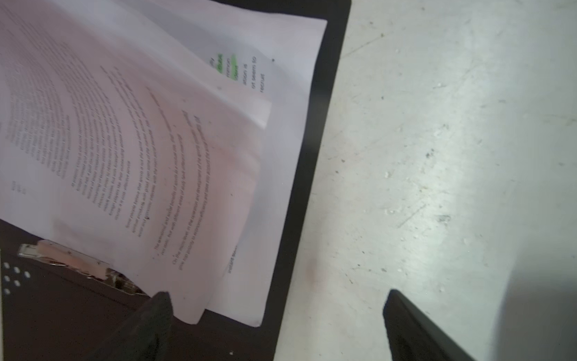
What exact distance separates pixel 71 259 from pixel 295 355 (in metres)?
0.19

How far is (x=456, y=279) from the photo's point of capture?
0.506ft

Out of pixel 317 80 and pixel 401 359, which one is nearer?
pixel 401 359

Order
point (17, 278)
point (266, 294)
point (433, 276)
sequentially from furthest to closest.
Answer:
1. point (17, 278)
2. point (266, 294)
3. point (433, 276)

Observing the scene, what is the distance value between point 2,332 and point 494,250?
480 mm

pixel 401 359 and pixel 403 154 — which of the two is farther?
pixel 403 154

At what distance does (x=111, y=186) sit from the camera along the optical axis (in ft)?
0.62

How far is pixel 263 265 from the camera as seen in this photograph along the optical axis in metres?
0.17

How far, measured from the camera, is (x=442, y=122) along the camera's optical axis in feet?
0.46

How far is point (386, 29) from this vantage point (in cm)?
13.7

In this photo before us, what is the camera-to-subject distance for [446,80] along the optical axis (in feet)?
0.45

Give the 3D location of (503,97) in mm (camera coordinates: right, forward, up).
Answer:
(116, 134, 42)

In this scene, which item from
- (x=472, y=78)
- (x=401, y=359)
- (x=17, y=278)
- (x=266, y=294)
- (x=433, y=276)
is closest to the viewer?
(x=401, y=359)

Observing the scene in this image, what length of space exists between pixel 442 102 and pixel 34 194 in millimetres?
339

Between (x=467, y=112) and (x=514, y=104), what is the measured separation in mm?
22

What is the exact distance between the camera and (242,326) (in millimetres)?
187

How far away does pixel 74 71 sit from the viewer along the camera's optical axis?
0.18 meters

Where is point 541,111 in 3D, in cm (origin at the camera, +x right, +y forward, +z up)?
(13.3, 13.2, 3.4)

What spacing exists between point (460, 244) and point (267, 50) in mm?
164

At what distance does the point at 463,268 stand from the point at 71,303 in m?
0.34

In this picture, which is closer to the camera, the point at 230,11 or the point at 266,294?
the point at 230,11

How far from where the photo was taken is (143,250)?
0.636 ft

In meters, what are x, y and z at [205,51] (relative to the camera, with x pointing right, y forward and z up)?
(-0.058, 0.155, 0.083)
